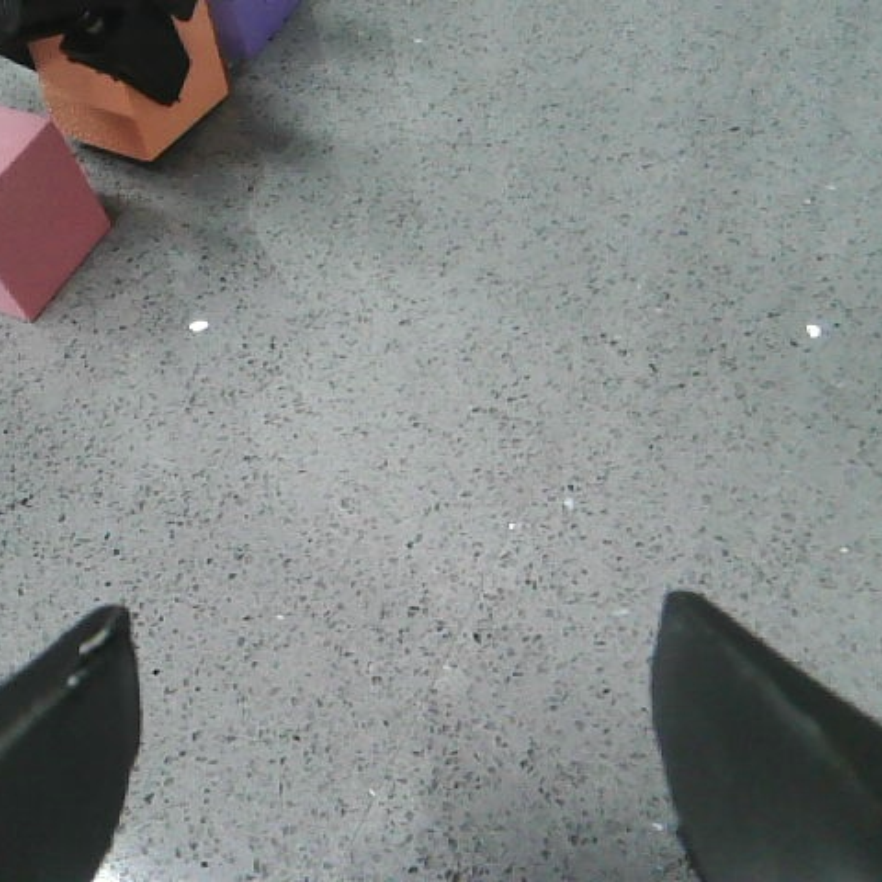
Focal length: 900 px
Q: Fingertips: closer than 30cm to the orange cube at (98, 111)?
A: no
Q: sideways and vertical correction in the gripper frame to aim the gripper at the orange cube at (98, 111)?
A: left: 13.5cm, up: 5.7cm
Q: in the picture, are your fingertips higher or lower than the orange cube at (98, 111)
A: lower
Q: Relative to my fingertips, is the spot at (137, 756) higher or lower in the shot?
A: lower
